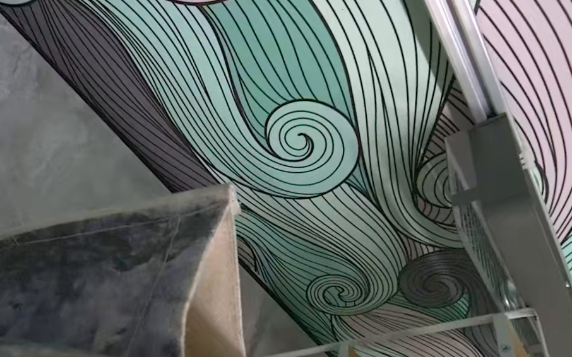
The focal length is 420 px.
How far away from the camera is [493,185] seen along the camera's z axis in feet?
1.33

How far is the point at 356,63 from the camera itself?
49.2cm

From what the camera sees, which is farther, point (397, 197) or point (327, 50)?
point (397, 197)

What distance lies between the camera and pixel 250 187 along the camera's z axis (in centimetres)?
61.4

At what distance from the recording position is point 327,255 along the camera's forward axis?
68.4 cm

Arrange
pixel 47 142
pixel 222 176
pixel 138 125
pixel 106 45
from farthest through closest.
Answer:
1. pixel 222 176
2. pixel 138 125
3. pixel 106 45
4. pixel 47 142

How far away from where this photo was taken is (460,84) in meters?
0.45

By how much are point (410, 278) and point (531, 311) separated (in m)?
0.26

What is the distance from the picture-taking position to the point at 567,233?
592 millimetres

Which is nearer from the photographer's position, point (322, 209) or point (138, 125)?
point (138, 125)

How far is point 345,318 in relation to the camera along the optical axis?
0.78 meters

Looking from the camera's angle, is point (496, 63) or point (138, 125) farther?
point (138, 125)

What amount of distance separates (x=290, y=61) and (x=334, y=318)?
47.2 cm

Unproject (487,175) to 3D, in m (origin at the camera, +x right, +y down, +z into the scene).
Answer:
(0.178, 0.001, 0.418)

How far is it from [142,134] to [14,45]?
17.7cm

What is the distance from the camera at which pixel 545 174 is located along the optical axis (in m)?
0.54

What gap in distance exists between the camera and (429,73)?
19.22 inches

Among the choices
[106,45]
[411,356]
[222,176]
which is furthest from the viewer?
[411,356]

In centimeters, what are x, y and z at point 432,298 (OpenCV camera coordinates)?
(23.3, 18.8, 71.7)

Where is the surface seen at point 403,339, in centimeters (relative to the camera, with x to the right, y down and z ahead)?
(21.3, 28.3, 79.9)

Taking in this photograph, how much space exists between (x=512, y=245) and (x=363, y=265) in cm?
30.9

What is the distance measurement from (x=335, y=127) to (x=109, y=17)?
289 mm

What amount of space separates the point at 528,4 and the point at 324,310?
522 mm
